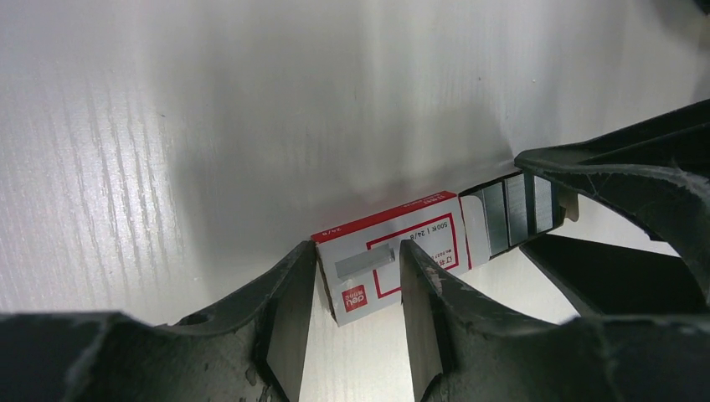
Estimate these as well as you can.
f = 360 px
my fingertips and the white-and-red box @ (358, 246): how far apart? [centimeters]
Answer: About 0.2 centimeters from the white-and-red box @ (358, 246).
